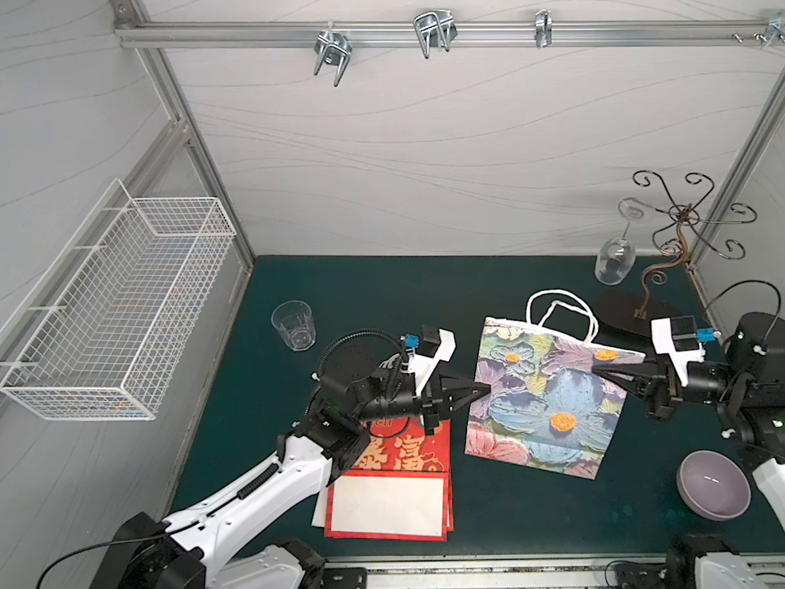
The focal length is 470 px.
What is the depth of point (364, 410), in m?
0.64
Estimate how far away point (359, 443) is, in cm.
60.0
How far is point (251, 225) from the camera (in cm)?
118.3
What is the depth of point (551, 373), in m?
0.65
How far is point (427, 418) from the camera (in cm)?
62.7
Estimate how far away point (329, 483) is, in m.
0.58
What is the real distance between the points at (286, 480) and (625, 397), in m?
0.45
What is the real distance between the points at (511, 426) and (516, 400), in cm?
5.2
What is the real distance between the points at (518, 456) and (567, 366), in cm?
19.0
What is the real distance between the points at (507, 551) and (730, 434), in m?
0.44
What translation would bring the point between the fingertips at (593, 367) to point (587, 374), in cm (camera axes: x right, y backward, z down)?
-0.3, -1.7, 1.2
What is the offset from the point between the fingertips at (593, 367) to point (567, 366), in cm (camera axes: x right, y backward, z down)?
-3.2, -1.1, 0.0
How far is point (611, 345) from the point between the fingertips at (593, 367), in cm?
4.9
